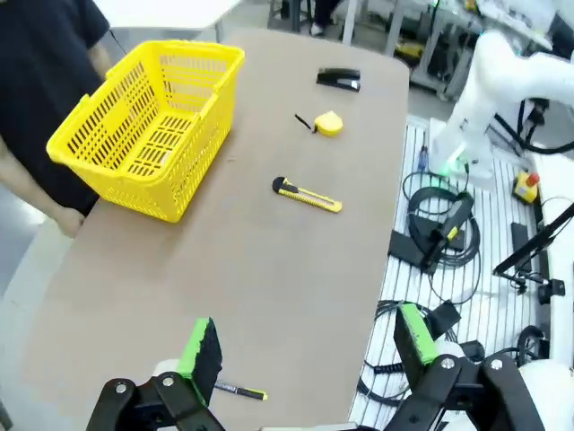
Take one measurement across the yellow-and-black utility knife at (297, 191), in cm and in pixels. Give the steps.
Physical span ≈ 14.1 cm
Endpoints: (273, 181), (338, 210)
Apparent span = sqrt((338 - 273)^2 + (210 - 181)^2) = 71 px
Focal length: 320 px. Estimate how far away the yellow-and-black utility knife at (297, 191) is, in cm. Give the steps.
Distance = focal length * physical span / apparent span = 320 * 14.1 / 71 = 63.5 cm
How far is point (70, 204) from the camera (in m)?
0.742
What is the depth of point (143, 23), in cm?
103.5
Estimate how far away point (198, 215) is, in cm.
60.7
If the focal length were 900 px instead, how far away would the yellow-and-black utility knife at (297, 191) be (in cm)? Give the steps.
Distance = focal length * physical span / apparent span = 900 * 14.1 / 71 = 178.7 cm
